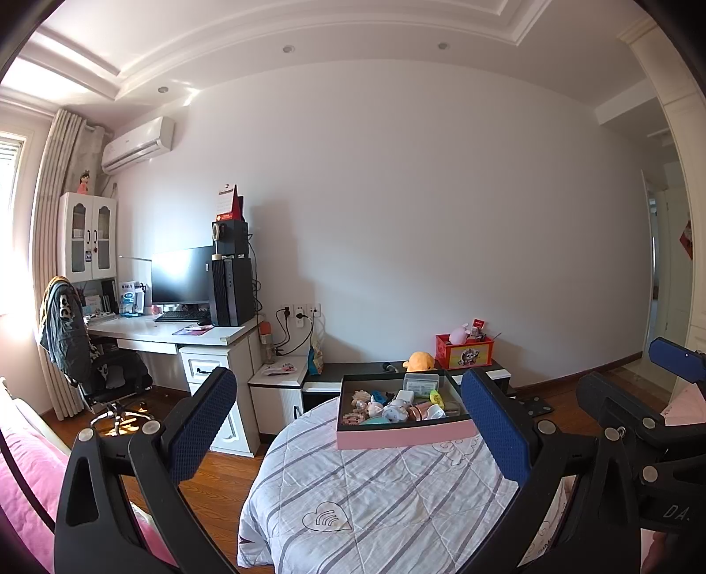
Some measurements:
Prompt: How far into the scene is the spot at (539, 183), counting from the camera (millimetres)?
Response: 1564 mm

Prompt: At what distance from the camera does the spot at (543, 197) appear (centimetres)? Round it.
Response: 157 cm

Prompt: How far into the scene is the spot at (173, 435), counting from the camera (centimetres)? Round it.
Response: 6 cm

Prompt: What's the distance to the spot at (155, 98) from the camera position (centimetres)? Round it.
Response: 147 cm

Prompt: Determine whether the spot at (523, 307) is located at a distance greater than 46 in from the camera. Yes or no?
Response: Yes

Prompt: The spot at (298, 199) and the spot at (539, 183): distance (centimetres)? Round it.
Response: 179 cm

